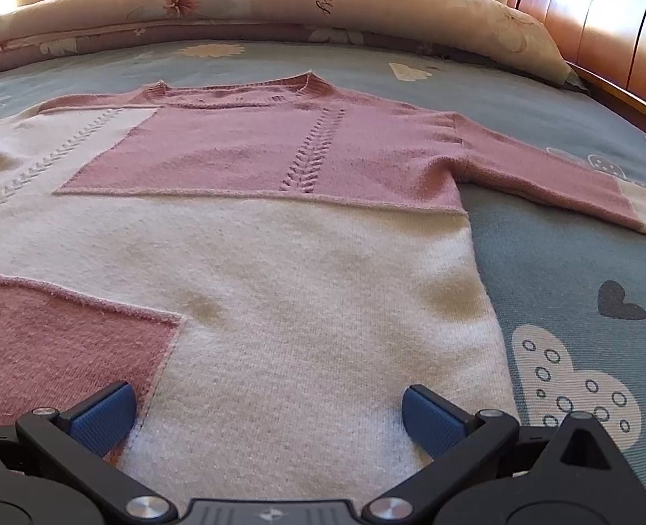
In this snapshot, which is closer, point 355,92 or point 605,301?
point 605,301

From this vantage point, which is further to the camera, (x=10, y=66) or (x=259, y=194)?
(x=10, y=66)

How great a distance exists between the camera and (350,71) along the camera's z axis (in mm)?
591

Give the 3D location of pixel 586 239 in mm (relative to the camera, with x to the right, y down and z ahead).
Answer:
(192, -20, 254)

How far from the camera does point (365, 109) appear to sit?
41.0 centimetres

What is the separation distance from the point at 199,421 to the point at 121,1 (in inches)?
41.51

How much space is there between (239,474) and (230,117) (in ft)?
1.10

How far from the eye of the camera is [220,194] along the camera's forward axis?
0.25 metres

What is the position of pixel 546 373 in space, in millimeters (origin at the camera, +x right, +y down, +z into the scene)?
(104, 48, 165)

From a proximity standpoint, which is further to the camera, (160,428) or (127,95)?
(127,95)

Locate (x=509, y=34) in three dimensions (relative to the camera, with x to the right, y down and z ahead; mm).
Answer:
(444, -526, 778)

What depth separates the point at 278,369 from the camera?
15.2cm

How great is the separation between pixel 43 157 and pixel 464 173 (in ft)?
1.18

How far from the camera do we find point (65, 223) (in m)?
0.22

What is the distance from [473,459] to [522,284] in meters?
0.17

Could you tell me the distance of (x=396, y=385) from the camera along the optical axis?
15.1cm

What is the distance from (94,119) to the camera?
15.04 inches

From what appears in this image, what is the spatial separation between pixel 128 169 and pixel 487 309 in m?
0.26

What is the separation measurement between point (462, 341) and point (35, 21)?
4.162 ft

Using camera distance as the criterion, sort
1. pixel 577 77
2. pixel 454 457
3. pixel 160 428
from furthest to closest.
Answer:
pixel 577 77 > pixel 160 428 > pixel 454 457

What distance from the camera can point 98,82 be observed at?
0.54 m

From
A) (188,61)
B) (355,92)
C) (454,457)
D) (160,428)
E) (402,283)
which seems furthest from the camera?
(188,61)

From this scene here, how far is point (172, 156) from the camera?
29.4cm
